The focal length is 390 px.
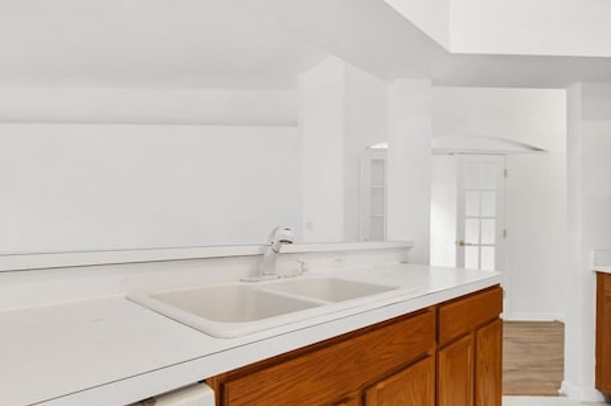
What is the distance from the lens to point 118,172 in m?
3.41

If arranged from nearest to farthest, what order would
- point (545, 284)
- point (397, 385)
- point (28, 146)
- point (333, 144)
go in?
point (397, 385) < point (28, 146) < point (333, 144) < point (545, 284)

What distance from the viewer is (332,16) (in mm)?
1763

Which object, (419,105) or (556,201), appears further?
(556,201)

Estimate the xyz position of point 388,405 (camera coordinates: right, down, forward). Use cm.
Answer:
(23, 57, 105)

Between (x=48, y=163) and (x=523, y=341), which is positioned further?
(x=523, y=341)

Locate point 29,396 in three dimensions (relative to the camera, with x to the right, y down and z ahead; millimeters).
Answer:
(-359, 252, 479)

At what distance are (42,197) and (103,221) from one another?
53 centimetres

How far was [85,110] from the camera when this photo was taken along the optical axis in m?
3.67

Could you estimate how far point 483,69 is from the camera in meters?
2.42

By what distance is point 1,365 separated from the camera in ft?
1.92

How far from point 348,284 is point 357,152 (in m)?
2.17

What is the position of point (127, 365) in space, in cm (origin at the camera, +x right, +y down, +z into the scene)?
(-28, 26, 59)

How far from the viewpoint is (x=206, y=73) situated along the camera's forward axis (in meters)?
3.75

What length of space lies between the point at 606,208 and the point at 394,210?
1.42 m

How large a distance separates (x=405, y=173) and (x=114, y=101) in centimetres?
304

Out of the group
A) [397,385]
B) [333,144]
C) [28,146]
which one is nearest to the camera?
[397,385]

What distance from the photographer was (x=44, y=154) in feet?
9.36

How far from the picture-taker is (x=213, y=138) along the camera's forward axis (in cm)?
378

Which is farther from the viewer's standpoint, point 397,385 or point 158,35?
point 158,35

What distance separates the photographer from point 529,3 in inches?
87.6

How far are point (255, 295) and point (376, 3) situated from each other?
128 cm

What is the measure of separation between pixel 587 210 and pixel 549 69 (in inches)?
37.1
